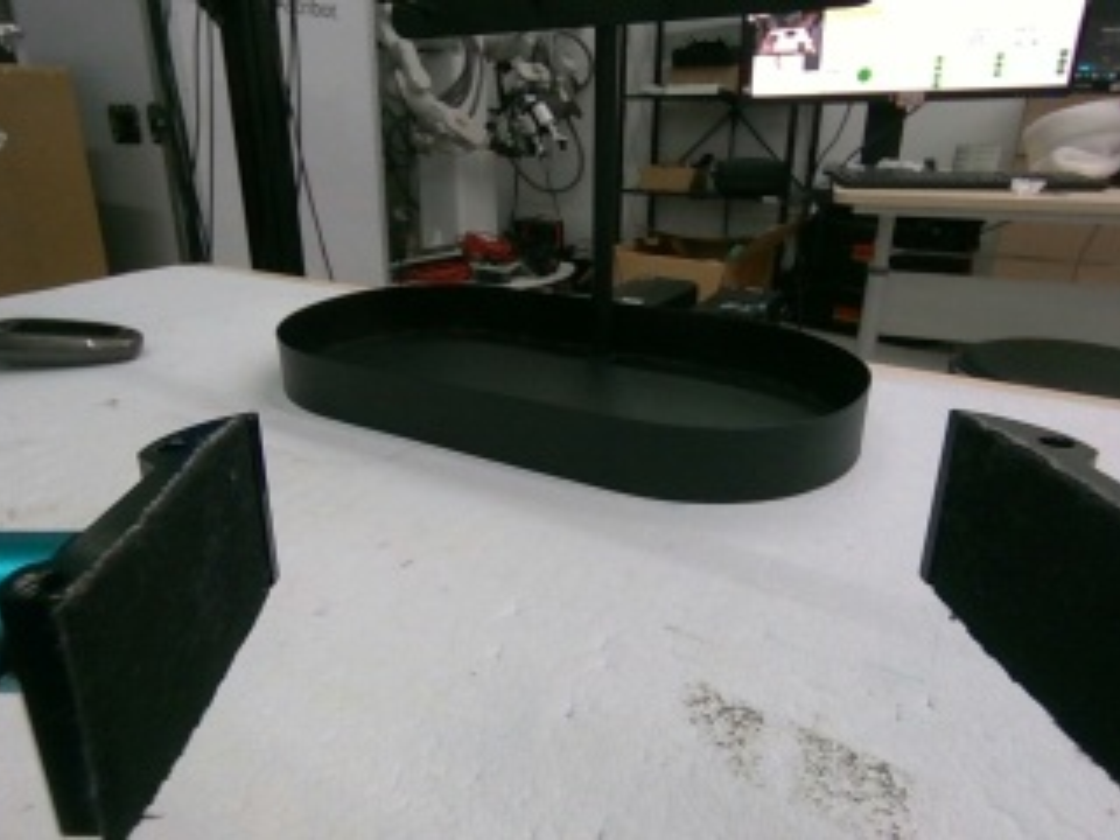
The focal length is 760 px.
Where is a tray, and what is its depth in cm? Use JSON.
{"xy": [694, 407], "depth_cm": 36.6}
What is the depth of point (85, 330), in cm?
44.6
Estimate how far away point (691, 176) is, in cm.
308.5
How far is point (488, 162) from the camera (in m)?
3.395
